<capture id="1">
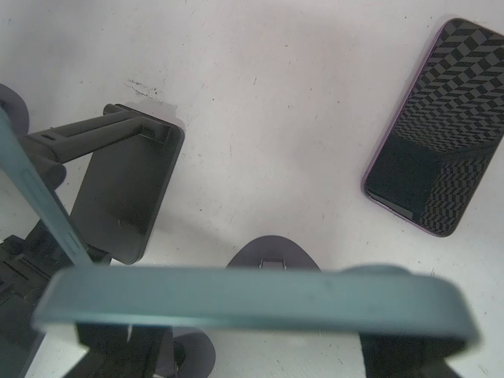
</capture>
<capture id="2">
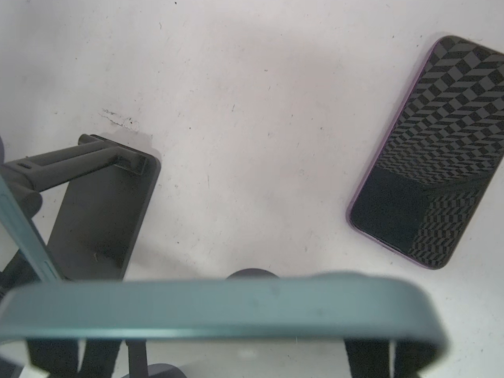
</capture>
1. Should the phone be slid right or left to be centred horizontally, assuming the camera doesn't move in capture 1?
Left
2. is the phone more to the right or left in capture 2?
Right
